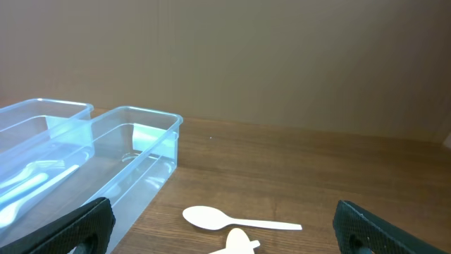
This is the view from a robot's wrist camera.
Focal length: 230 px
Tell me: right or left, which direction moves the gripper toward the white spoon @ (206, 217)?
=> left
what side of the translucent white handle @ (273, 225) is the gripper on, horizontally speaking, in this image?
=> left
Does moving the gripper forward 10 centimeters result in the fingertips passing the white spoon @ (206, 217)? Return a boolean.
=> false
